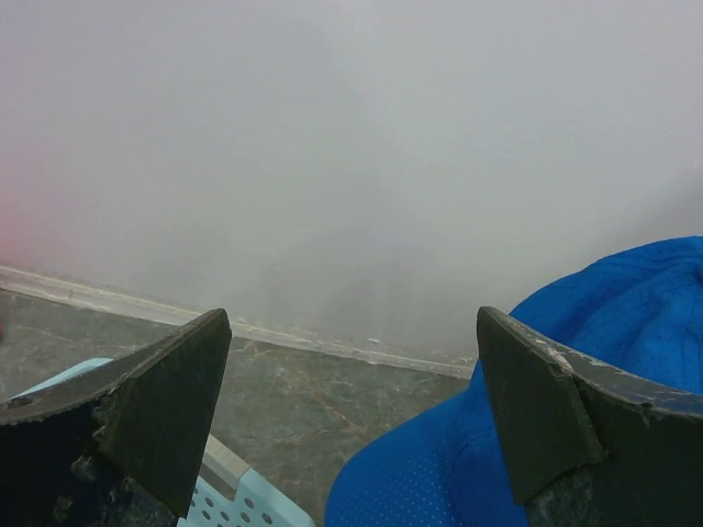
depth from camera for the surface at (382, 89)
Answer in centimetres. approx. 36 centimetres
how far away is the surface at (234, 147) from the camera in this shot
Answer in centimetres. approx. 39 centimetres
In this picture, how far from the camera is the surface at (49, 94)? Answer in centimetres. approx. 37 centimetres
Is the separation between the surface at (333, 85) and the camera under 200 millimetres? no
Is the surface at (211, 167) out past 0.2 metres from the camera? yes
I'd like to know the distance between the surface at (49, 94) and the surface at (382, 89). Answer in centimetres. approx. 29 centimetres
